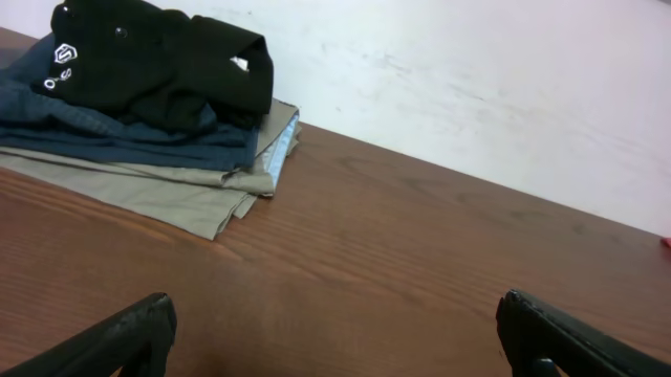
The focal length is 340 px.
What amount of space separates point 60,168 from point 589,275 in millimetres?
662

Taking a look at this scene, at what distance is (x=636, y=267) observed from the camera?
55.6 centimetres

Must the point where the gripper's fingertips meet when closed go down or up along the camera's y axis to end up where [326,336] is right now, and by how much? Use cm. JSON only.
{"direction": "down", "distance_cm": 8.4}

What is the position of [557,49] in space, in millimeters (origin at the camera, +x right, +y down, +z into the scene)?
(335, -213, 514)

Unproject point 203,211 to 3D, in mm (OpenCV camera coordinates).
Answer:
(-129, 21, 329)

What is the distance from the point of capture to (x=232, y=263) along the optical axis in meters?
0.302

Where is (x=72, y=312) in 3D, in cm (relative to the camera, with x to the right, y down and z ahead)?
(-17.7, 8.2, 22.5)

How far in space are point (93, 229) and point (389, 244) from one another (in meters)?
0.289

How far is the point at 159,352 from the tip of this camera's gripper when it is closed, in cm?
4.7

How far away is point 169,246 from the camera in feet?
0.962

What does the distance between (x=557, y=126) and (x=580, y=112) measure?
3.9cm

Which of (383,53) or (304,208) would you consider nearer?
(304,208)

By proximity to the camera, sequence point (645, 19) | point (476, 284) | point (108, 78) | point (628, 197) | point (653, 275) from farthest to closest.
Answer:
point (628, 197) > point (653, 275) > point (645, 19) > point (476, 284) > point (108, 78)

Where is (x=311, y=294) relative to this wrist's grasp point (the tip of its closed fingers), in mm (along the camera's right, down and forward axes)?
(-22, 60, 206)

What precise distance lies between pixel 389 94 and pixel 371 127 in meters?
0.063

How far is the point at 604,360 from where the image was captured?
0.201ft

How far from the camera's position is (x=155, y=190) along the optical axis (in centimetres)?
33.2

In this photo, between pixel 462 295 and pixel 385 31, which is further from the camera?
pixel 385 31

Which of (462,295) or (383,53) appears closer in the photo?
(462,295)

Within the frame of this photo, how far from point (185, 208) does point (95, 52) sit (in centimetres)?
18.3

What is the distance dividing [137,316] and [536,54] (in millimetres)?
612

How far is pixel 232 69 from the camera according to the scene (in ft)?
1.297

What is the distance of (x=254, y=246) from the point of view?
325 millimetres

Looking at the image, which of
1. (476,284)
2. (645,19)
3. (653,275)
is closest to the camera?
(476,284)

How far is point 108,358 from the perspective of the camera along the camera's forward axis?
0.068m

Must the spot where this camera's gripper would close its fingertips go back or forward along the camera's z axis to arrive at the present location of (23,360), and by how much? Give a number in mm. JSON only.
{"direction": "forward", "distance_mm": 100}

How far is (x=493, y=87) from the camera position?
548mm
